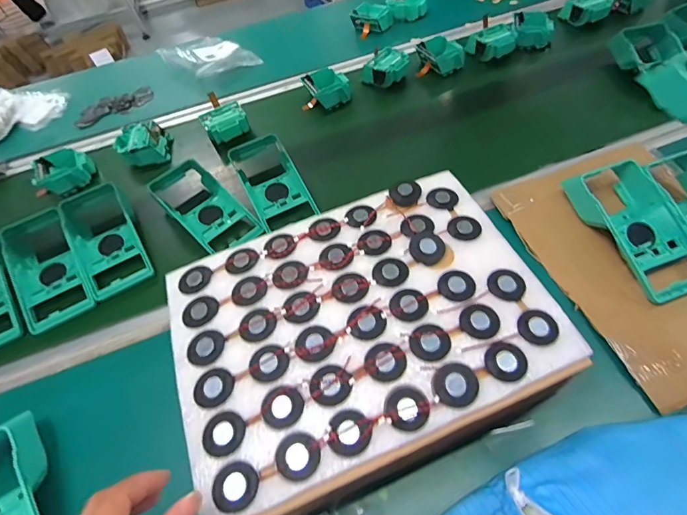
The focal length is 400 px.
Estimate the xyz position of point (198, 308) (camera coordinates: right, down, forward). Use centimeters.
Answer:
(-13.7, 4.9, 39.1)

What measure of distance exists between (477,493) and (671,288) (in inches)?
13.72

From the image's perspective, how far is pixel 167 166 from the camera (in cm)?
73.8

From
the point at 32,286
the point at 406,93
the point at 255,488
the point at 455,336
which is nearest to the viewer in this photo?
the point at 255,488

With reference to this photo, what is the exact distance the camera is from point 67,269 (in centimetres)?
58.0

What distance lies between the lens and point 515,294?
1.150ft

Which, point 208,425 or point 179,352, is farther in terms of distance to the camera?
point 179,352

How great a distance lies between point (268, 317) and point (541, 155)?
623mm

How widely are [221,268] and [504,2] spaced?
96.1 cm

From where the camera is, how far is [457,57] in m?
0.765

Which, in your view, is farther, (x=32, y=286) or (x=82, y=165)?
(x=82, y=165)

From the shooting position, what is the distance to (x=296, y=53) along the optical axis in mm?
997

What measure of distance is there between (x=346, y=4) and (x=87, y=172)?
0.663 metres

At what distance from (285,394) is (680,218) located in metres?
0.495

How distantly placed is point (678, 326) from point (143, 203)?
776mm

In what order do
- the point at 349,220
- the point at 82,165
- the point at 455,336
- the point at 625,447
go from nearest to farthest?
the point at 625,447
the point at 455,336
the point at 349,220
the point at 82,165

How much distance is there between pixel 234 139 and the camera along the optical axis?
73.6cm

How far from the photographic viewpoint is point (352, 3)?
3.040ft

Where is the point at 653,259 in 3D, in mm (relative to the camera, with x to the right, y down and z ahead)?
(366, 2, 449)

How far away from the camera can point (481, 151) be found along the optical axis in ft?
2.521

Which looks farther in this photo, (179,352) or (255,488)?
(179,352)

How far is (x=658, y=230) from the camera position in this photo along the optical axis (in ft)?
1.549

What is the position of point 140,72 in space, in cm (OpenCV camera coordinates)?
(-45.8, -42.0, 94.2)
